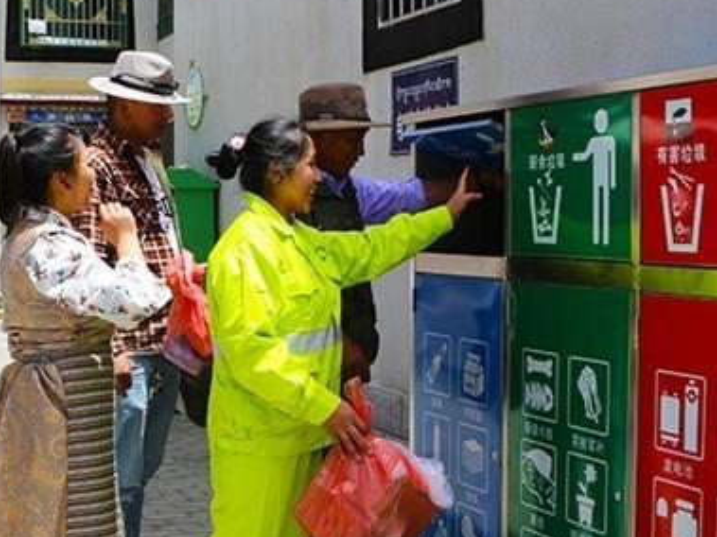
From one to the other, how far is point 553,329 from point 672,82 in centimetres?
92

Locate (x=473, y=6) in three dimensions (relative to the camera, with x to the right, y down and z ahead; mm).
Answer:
(579, -1311, 7141)

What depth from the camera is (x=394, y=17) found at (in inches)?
324

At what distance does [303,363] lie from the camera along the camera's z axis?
4017mm

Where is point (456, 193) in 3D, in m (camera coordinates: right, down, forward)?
(0.32, -0.24, 4.59)

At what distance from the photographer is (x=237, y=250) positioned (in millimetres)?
4012

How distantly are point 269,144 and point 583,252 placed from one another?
0.99 m

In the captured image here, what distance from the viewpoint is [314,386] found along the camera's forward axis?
3.92m

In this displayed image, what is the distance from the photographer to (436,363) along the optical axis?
16.7ft

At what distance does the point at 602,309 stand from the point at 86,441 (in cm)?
155

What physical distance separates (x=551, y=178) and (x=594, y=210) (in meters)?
0.26

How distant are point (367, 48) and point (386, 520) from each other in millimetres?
4886

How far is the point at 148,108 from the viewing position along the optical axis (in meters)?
4.92

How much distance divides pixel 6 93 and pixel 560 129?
63.0ft

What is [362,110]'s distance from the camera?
491cm

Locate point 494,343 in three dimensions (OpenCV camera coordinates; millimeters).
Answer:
(453, 249, 4685)

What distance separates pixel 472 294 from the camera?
4825mm

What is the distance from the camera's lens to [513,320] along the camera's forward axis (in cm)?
459
